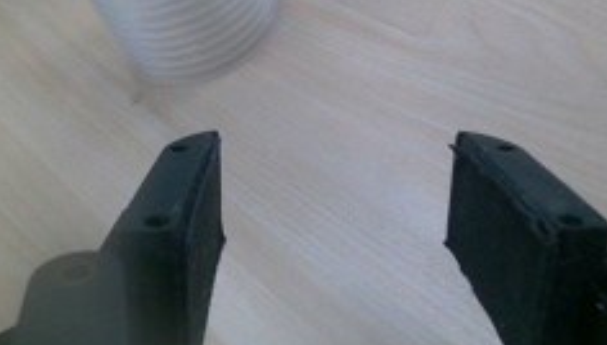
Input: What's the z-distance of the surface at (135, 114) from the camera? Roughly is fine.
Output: 215 millimeters
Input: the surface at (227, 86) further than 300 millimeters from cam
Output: no
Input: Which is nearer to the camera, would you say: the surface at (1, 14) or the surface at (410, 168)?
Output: the surface at (410, 168)
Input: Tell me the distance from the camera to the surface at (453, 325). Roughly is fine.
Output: 149 millimeters
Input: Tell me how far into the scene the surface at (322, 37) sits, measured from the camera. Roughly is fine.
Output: 214 millimeters
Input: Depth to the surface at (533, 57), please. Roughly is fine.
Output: 187 millimeters
